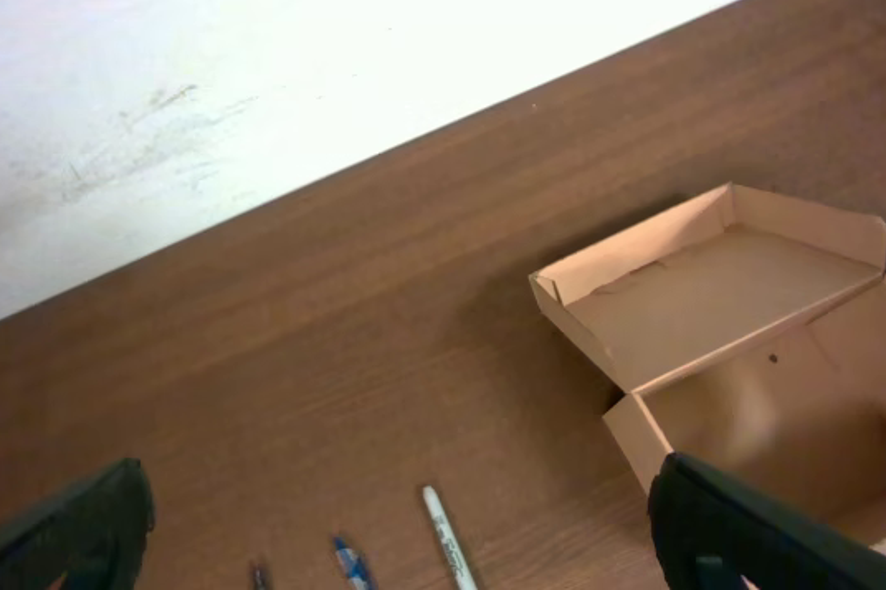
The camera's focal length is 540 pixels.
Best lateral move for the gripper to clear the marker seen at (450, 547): left.
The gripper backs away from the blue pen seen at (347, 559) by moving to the right.
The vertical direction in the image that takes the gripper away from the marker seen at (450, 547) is up.
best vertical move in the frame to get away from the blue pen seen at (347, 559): up
